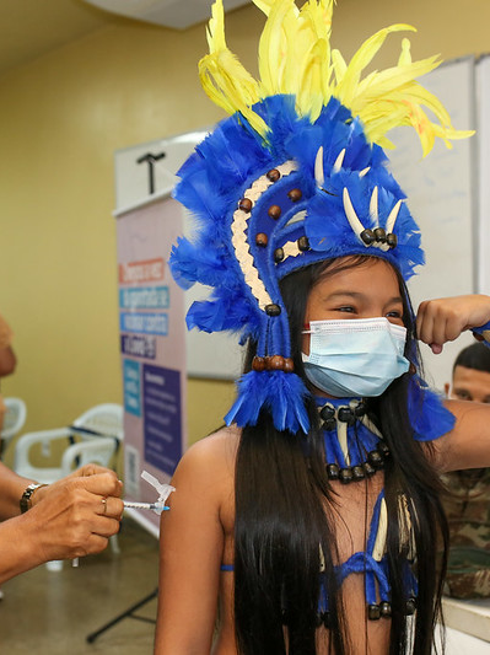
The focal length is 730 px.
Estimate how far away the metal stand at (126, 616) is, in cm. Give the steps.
Edges: (86, 641), (158, 592)
Actual size ≈ 43.0 cm
Apparent size = sqrt((158 - 86)^2 + (641 - 592)^2) = 87 px
Depth = focal length * actual size / apparent size = 730 * 43.0 / 87 = 360.8 cm
